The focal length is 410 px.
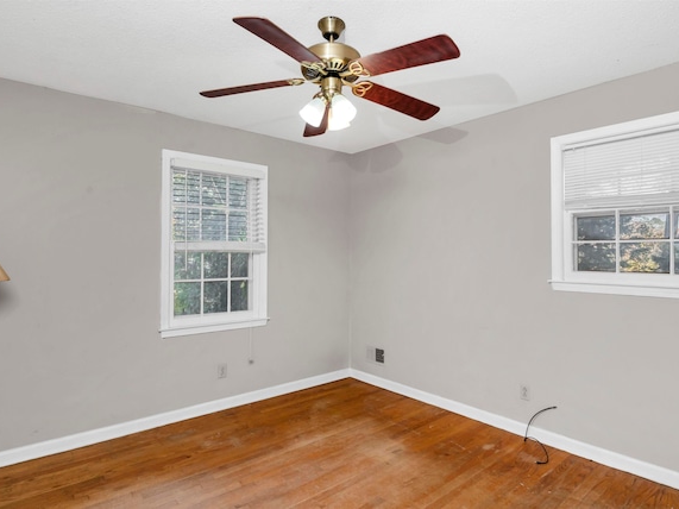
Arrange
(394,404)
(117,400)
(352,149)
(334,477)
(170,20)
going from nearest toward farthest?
(170,20)
(334,477)
(117,400)
(394,404)
(352,149)

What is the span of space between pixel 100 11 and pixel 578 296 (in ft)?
11.0

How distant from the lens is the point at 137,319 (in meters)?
3.33

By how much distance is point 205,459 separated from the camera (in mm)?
2851

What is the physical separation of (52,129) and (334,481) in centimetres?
309

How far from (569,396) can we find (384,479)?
1.46 m

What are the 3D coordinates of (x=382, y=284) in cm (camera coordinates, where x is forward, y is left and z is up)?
(441, -46, -32)

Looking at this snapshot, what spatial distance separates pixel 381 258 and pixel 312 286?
0.80 m

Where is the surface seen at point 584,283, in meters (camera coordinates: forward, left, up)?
(2.88, -1.72, -0.20)

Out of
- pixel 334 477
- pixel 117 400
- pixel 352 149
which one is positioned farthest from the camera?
pixel 352 149

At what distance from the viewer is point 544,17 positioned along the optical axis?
205 cm

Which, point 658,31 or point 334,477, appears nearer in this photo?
point 658,31

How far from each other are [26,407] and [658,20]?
14.5 feet

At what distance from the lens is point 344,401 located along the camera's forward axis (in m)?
3.96

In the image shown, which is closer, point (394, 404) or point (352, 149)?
point (394, 404)

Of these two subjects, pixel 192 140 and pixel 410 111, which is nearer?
pixel 410 111

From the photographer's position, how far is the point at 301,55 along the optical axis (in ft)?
5.67

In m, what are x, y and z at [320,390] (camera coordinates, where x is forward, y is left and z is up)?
(4.27, 0.19, -1.40)

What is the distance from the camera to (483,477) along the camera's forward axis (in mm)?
2615

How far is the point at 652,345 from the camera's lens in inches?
102

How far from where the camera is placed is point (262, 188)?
13.4 ft

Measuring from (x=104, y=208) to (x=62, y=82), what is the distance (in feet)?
2.94

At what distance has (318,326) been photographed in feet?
14.7
